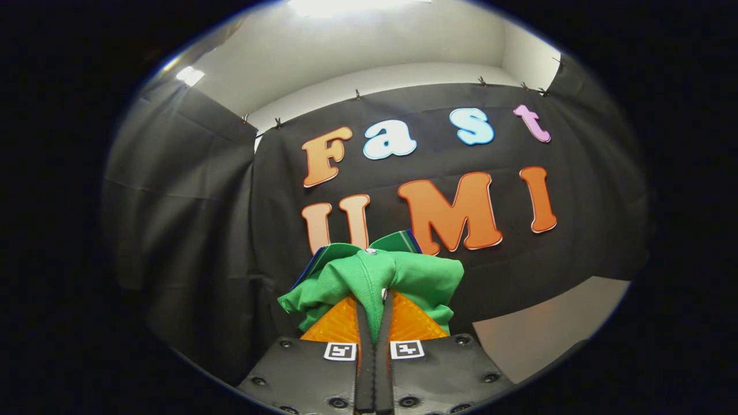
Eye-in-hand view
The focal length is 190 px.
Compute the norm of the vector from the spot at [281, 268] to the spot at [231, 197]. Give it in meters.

0.470 m.

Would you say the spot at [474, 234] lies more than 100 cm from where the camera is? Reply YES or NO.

NO.

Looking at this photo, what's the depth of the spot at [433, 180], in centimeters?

69.1 cm.

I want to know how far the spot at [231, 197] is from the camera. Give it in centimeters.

73.2 cm.

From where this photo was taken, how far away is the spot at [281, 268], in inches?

30.9 in.

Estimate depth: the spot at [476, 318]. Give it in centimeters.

55.0 cm.

